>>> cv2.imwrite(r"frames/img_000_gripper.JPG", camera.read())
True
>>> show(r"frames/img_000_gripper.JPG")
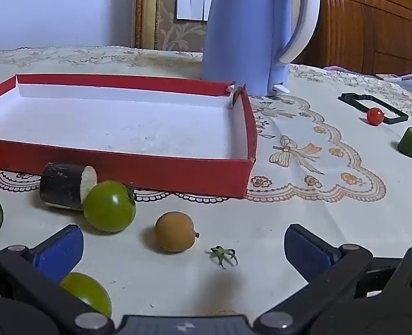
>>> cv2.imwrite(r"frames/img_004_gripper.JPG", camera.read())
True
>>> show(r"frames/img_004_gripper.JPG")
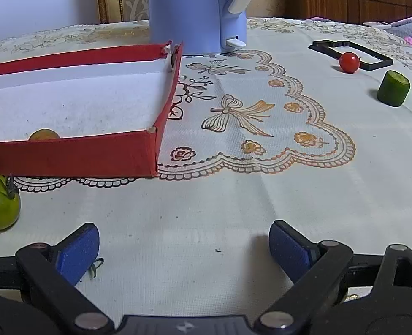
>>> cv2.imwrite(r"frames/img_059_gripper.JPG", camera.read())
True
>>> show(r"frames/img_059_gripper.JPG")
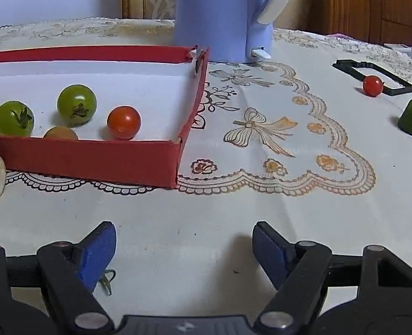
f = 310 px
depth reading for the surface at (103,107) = 11.1 inches
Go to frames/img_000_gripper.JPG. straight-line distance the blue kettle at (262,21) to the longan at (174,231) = 14.2 inches
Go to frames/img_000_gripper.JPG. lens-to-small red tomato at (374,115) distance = 16.9 inches
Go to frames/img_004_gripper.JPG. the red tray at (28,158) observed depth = 7.5 inches
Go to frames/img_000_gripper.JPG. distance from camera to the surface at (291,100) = 19.2 inches
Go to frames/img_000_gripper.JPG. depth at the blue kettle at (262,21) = 16.8 inches
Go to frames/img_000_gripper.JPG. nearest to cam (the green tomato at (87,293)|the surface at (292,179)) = the green tomato at (87,293)
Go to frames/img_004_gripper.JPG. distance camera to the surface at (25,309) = 2.1 inches
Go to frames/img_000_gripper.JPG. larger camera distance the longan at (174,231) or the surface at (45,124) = the surface at (45,124)
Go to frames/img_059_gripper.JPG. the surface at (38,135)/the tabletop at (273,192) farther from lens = the surface at (38,135)
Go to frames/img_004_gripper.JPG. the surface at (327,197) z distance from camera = 7.5 inches
